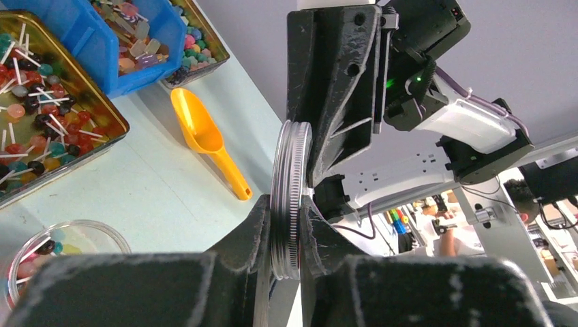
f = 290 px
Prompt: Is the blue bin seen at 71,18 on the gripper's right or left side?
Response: left

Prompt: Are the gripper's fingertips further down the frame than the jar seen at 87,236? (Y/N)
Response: N.

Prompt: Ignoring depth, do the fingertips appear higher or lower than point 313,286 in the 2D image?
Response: Higher.

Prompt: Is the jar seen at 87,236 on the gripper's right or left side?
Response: left

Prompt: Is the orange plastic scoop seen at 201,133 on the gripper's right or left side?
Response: left

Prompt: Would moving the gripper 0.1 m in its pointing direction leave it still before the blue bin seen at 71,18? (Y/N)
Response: Y.

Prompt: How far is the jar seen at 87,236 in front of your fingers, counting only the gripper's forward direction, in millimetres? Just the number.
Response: 65

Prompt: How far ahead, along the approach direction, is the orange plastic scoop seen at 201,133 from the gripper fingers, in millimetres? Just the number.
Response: 289

